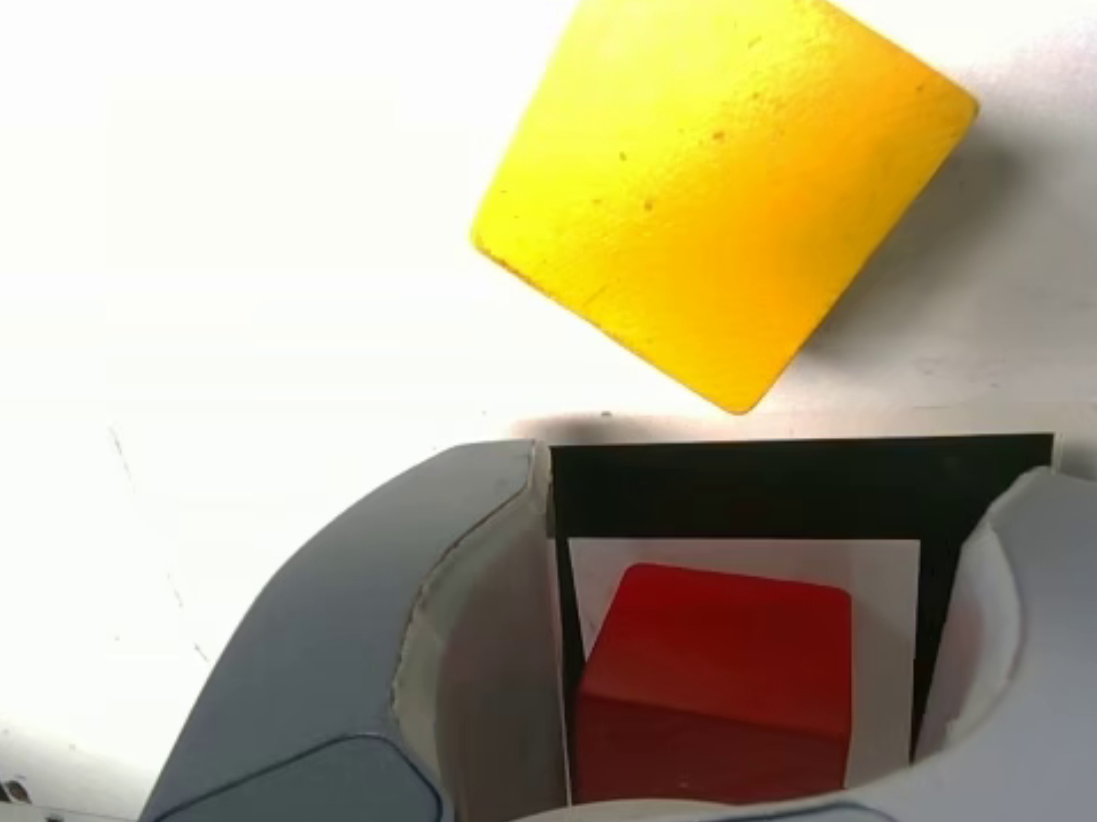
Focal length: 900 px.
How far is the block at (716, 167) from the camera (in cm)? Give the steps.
Actual size ≈ 4.0 cm
Opposite edges: (551, 60), (863, 262)
Apparent size = sqrt((863 - 551)^2 + (262 - 60)^2) = 372 px
Depth = focal length * actual size / apparent size = 900 * 4.0 / 372 = 9.7 cm
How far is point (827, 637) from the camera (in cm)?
14.4
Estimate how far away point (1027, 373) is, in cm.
13.2
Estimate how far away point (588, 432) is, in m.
0.157
